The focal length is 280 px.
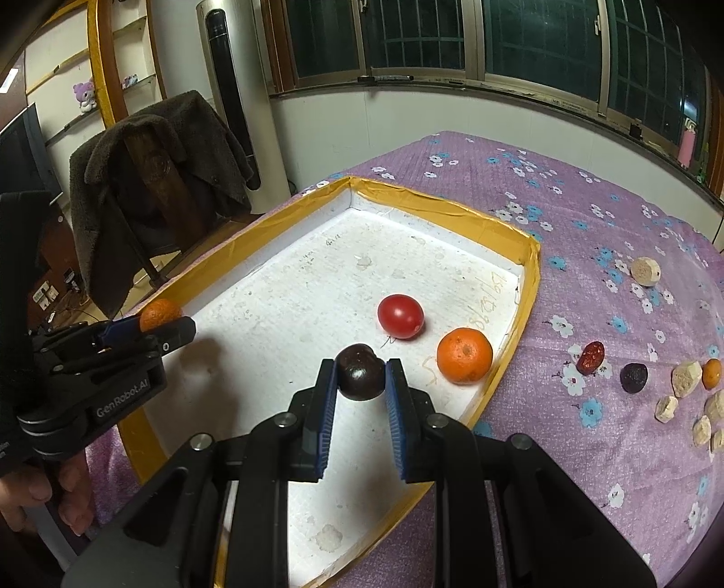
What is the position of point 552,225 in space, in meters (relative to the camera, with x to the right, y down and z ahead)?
(0.239, -0.089, 0.274)

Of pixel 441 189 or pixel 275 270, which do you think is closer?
pixel 275 270

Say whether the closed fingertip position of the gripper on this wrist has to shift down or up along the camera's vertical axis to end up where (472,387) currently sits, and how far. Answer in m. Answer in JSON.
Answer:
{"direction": "down", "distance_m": 0.019}

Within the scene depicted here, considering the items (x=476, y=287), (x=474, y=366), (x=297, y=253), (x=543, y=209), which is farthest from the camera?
(x=543, y=209)

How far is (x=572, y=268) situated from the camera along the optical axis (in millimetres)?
221

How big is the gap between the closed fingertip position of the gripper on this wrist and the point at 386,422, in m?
0.043

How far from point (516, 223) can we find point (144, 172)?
0.907 metres

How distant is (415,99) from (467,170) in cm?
101.2

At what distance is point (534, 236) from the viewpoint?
0.853 ft

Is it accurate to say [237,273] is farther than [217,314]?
Yes

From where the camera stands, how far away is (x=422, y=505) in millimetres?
113

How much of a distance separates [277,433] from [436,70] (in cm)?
152.6

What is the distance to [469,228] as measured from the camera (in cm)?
23.4

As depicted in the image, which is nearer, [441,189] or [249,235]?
[249,235]

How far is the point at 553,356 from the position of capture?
0.163m

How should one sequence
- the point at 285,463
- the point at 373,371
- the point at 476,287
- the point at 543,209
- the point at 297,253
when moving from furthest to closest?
the point at 543,209, the point at 297,253, the point at 476,287, the point at 373,371, the point at 285,463

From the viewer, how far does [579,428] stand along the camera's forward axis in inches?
4.81

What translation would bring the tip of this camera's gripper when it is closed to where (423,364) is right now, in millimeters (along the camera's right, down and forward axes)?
(40, 6, 43)

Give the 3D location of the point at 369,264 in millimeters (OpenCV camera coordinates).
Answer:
(9, -29, 243)

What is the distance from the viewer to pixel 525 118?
2.677 ft

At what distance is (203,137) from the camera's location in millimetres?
683

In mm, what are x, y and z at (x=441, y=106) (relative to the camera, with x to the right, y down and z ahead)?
(379, -873, 1009)

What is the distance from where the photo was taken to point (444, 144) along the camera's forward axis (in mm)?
480

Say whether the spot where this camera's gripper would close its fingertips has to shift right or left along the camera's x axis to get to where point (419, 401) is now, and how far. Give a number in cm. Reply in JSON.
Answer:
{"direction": "right", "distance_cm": 2.0}

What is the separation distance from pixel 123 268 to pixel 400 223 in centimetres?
82.4

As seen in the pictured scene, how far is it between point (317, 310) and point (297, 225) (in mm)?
105

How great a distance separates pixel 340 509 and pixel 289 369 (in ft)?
0.316
